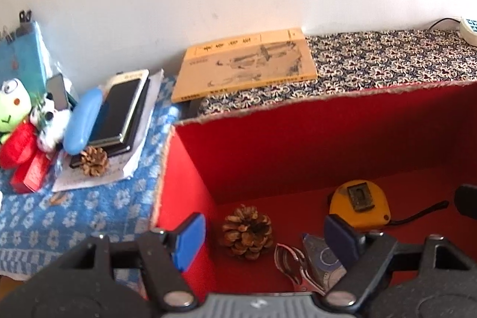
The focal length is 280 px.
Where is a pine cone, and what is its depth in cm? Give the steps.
Pixel: (247, 231)
Endpoints: (246, 259), (247, 205)
Size in the image = √((247 − 246)² + (259 − 205)²) = 54 px
Actual size ≈ 5.0 cm
Distance = focal length × actual size / size in the image = 280 × 5.0 / 54 = 25.9 cm
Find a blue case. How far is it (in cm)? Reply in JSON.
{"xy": [84, 120], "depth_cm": 41.7}
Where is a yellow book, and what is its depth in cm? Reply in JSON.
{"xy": [249, 64], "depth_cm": 46.7}
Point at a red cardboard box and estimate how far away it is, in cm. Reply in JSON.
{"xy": [193, 172], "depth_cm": 24.0}
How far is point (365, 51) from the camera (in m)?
0.46
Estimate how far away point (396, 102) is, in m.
0.20
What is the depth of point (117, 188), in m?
0.37
